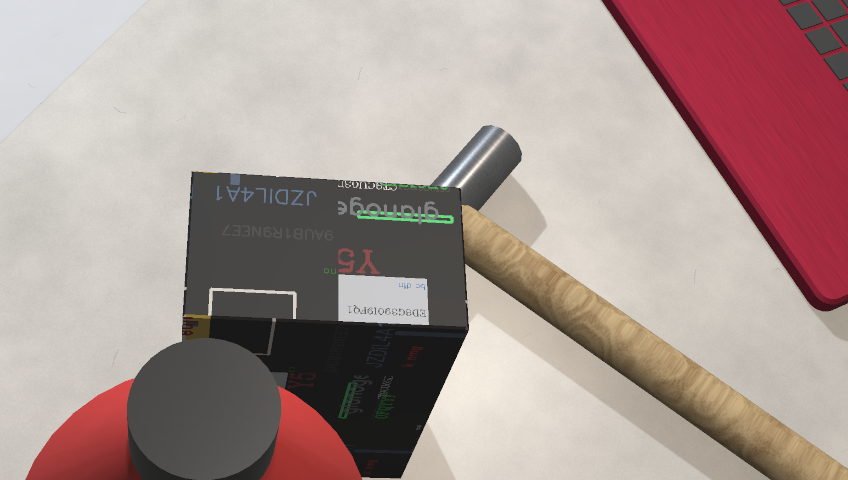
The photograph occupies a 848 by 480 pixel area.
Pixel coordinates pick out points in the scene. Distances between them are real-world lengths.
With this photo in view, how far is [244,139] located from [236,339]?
8.86 inches

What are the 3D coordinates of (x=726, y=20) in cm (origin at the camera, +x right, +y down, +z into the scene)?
(17.2, -12.5, 74.2)

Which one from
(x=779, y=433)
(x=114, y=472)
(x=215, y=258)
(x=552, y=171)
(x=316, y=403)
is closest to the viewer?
(x=114, y=472)

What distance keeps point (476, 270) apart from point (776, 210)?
168 millimetres

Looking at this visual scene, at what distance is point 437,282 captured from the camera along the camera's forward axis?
0.460 meters

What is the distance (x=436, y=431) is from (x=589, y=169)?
174 mm

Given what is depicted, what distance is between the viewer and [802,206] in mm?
685

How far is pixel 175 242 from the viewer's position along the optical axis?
624mm

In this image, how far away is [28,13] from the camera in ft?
4.888

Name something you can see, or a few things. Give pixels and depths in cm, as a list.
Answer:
- box (334, 296): 45.0 cm

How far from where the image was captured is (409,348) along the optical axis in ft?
1.526

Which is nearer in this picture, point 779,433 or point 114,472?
point 114,472

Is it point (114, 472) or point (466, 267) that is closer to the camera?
point (114, 472)

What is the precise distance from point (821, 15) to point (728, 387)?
26.3cm

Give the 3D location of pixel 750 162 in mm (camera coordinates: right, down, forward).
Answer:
(174, -41, 694)

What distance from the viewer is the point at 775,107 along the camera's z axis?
71.6 centimetres

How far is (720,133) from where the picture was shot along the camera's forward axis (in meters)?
0.700

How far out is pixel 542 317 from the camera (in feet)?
2.059
